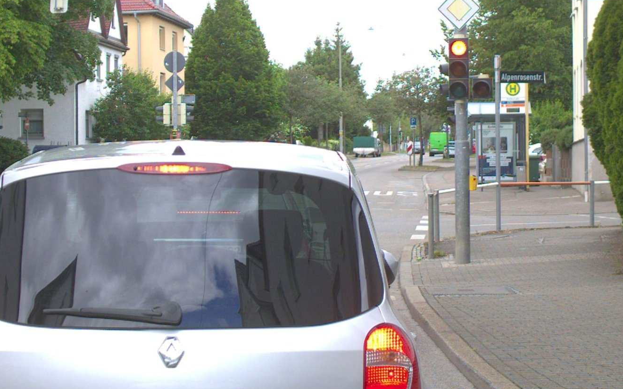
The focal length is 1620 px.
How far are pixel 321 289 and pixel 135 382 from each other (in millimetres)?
620

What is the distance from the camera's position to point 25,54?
6249 centimetres

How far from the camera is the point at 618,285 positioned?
56.0 feet

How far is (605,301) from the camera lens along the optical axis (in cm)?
1535

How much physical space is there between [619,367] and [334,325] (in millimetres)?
6463

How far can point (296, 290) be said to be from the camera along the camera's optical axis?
4902 millimetres

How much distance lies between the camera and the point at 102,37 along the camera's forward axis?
6857cm

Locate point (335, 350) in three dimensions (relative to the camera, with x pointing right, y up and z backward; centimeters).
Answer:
(7, -46, -480)

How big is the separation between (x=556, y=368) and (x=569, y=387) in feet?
3.51

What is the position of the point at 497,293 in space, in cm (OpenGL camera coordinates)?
(190, -101, -1659)

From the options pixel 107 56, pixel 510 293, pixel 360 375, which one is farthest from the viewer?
pixel 107 56

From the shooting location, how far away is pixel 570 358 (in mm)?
11371

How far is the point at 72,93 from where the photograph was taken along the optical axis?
78351 mm

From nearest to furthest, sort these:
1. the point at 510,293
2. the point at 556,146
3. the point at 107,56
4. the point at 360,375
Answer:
the point at 360,375
the point at 510,293
the point at 556,146
the point at 107,56

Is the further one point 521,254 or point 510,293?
point 521,254

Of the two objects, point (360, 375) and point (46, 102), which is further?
point (46, 102)

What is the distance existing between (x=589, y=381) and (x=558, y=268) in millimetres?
9592

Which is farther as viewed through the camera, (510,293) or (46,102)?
(46,102)

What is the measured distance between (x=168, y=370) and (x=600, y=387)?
5.91 metres

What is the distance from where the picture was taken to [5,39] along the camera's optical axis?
201ft

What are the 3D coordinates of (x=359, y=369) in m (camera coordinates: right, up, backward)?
(0.14, -0.52, -4.83)

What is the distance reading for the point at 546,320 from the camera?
13.8 m

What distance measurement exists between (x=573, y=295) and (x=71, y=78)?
54.4 metres
